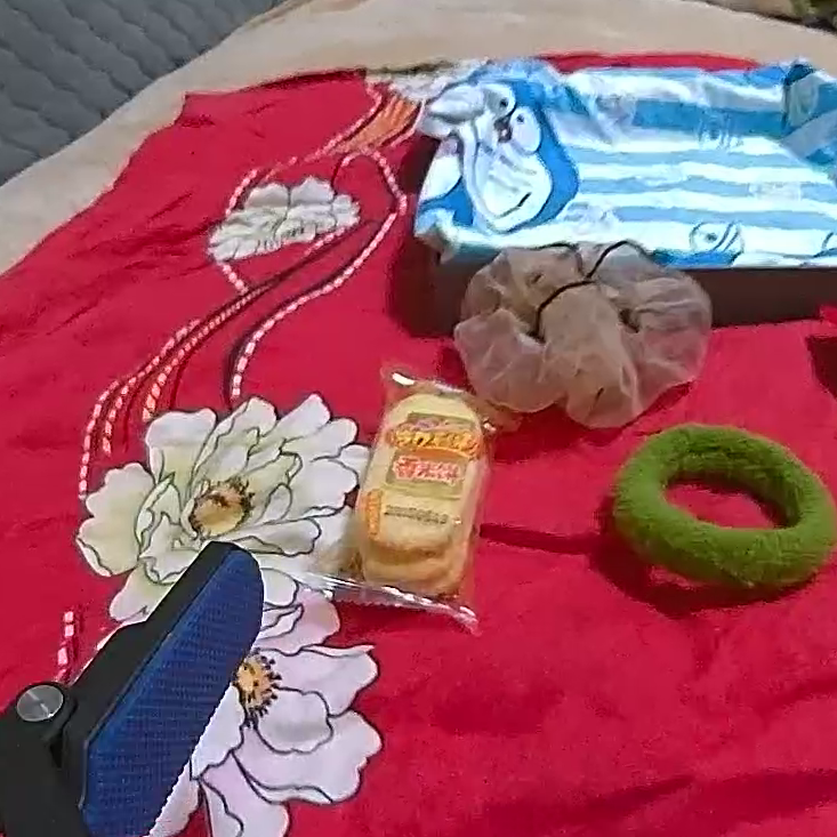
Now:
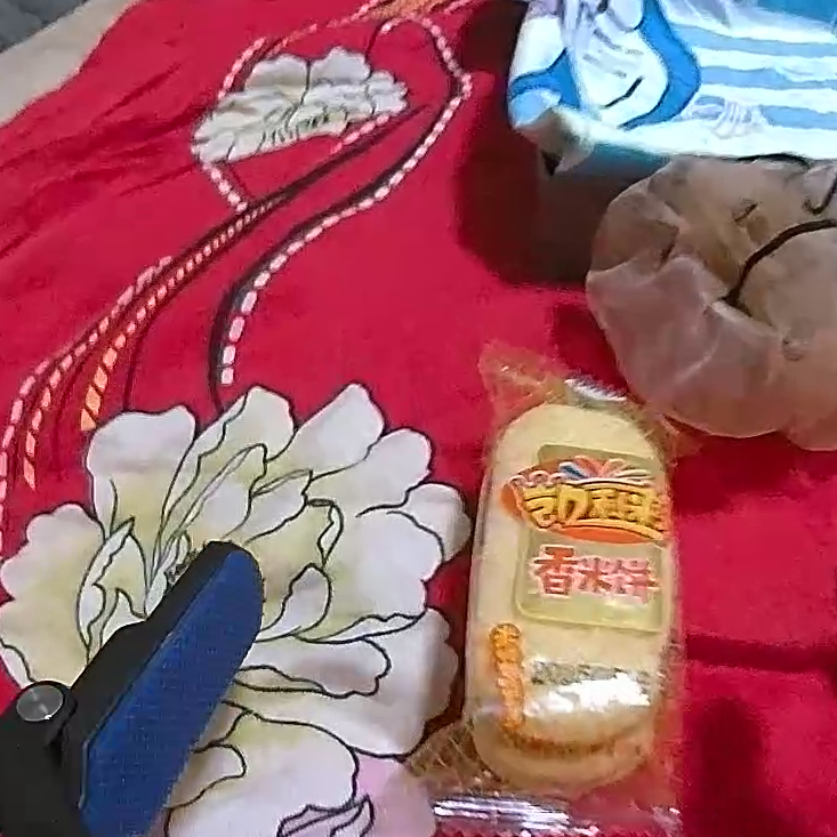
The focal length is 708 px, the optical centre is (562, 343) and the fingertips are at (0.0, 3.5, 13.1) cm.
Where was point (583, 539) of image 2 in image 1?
[424, 455]
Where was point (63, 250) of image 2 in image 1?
[122, 316]
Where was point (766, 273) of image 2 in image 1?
[550, 315]
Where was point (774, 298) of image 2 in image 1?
[551, 329]
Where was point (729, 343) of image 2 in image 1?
[524, 357]
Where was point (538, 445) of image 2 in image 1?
[408, 413]
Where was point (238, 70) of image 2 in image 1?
[239, 193]
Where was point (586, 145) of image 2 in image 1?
[455, 246]
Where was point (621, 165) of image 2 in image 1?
[478, 257]
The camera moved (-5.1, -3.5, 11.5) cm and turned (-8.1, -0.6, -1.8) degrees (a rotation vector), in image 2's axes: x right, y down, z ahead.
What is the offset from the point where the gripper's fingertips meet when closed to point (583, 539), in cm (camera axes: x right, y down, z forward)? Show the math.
Match in image 1: (424, 455)
Lens distortion: small
With the camera's turn undone = (424, 455) rotated by (8.1, 0.6, 1.8) degrees = (431, 350)
Parallax in y = 350 - 539 = -189 px
Pixels from centre = 350 - 343 = 7 px
Depth = (focal length × move down - pixels from centre × move ahead) / parallax = (708 × (-3.5) - 7 × 11.5) / (-189) = (-2478 - 80.5) / (-189) = -2558.5 / (-189) = 13.5 cm
Right of the camera = (x - centre x) × depth / focal length = (583 - 562) × 13.5 / 708 = 0.4 cm
Down from the camera = (y - centre y) × depth / focal length = (539 - 343) × 13.5 / 708 = 3.7 cm
Offset = (right, down, depth) - fingertips = (0.4, 3.7, 13.5) - (0.0, 3.5, 13.1) = (0.4, 0.2, 0.4) cm
Between the fingers? yes
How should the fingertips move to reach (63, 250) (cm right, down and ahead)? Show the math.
Match in image 1: (122, 316)
Lens distortion: large, but it has little effect on this depth
With the camera's turn undone = (122, 316) rotated by (8.1, 0.6, 1.8) degrees = (128, 201)
Parallax in x = 128 - 63 = 65 px
Pixels from centre = 128 - 562 = -434 px
Depth = (focal length × move right - pixels from centre × move ahead) / parallax = (708 × (-5.1) - (-434) × 11.5) / 65 = (-3610.8 - (-4991)) / 65 = 1380.2 / 65 = 21.2 cm
Right of the camera ≈ -18.4 cm
Down from the camera ≈ -3.4 cm
Offset = (right, down, depth) - fingertips = (-18.4, -3.4, 21.2) - (0.0, 3.5, 13.1) = (-18.4, -6.9, 8.1) cm
Between the fingers? no
